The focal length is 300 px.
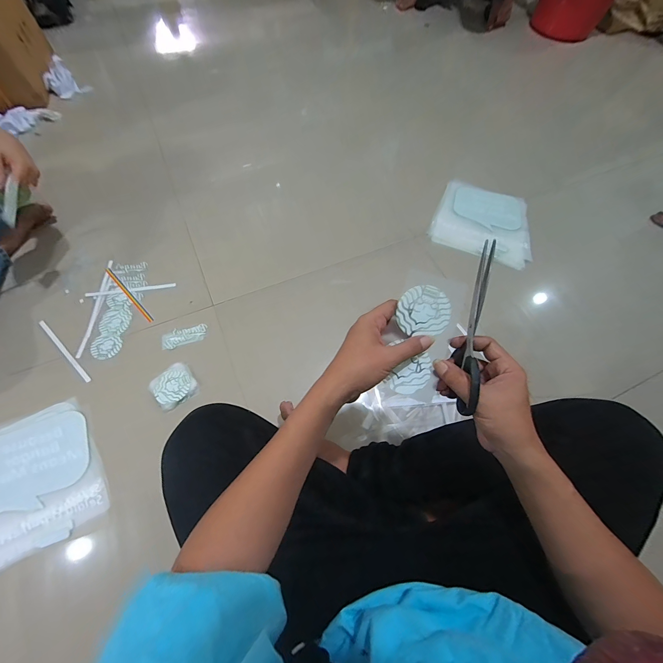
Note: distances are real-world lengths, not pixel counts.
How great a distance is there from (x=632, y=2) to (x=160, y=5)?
2.286 m

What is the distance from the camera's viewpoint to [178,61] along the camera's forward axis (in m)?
1.613

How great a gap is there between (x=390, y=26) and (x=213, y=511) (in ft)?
7.061

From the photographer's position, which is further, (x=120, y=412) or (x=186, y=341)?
(x=186, y=341)

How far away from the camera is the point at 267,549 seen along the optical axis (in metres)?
0.314

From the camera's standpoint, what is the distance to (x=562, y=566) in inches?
13.06

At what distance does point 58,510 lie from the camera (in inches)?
21.96

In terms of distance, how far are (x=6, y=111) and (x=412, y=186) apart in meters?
1.317

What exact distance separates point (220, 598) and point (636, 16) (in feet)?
7.366

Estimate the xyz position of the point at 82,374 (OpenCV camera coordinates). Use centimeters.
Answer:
(-55.6, 9.7, 67.1)

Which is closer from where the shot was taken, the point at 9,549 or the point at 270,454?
the point at 270,454

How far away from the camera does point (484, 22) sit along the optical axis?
1.307 m

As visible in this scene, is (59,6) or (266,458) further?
(59,6)

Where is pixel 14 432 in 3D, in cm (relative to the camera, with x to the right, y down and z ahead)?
(-65.1, 20.8, 61.7)

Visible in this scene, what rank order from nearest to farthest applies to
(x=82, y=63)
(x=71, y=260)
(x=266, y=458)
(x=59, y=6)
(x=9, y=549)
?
1. (x=266, y=458)
2. (x=9, y=549)
3. (x=71, y=260)
4. (x=59, y=6)
5. (x=82, y=63)

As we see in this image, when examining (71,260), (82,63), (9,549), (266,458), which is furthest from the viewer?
(82,63)

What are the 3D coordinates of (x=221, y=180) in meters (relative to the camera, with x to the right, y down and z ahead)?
(-0.335, -0.461, 0.914)

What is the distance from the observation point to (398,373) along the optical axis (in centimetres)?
38.4

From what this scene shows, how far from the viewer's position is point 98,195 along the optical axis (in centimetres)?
92.2

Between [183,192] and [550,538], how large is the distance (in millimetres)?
1109

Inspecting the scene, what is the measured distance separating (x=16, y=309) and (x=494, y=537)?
42.21 inches

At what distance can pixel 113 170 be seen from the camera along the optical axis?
38.84 inches

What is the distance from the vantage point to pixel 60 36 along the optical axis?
1.301 meters
